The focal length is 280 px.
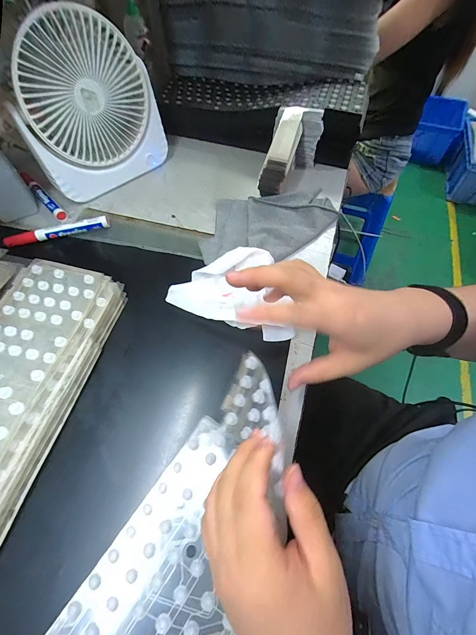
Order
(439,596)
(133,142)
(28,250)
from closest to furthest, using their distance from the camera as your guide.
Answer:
(439,596) < (28,250) < (133,142)

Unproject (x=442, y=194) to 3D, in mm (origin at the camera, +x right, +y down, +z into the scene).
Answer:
(1476, -891, 2042)

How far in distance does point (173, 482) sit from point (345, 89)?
62.5 centimetres

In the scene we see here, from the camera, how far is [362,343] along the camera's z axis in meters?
0.227

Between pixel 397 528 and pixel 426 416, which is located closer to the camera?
pixel 397 528

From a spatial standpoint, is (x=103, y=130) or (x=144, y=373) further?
(x=103, y=130)

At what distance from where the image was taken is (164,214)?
0.443 meters

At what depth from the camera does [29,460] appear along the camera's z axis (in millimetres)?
250

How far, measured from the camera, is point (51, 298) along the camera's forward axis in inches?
12.58

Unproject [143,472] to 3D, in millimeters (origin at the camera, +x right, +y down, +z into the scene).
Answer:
(-85, 140, 256)

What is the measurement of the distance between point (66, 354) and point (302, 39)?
673mm

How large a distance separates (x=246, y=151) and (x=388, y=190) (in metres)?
0.816

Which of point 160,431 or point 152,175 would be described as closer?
point 160,431

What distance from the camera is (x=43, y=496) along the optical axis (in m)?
0.249

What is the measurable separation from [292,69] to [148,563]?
789 mm

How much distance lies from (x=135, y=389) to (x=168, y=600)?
168mm

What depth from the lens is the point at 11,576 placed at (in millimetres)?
223

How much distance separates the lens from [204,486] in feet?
0.812

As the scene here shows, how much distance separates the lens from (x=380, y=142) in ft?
3.205

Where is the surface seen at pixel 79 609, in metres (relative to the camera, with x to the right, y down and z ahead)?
(-0.117, 0.216, 0.209)

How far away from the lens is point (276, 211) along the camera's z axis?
0.424 meters

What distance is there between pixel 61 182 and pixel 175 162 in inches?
7.60

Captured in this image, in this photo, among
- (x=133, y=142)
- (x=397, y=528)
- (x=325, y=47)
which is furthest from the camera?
(x=325, y=47)
